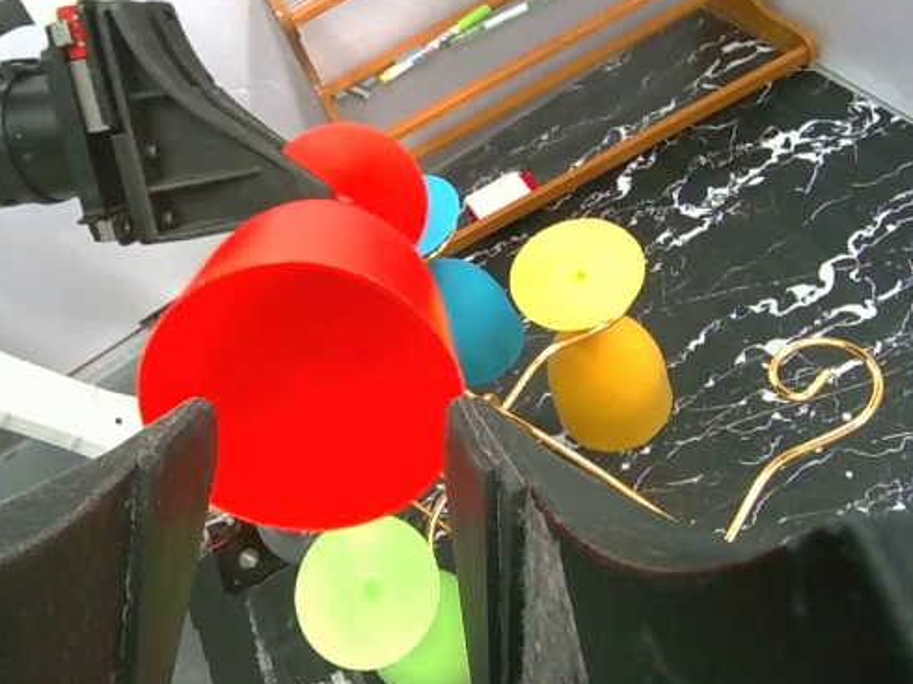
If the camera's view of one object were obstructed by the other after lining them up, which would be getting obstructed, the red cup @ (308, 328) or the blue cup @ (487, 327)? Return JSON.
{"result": "the blue cup"}
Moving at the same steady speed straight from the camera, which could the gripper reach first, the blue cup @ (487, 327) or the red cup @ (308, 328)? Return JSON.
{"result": "the red cup"}
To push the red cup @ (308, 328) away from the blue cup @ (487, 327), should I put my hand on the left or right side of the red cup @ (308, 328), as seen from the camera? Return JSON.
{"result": "right"}
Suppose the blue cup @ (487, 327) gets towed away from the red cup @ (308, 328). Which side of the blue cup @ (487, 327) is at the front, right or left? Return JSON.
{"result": "right"}
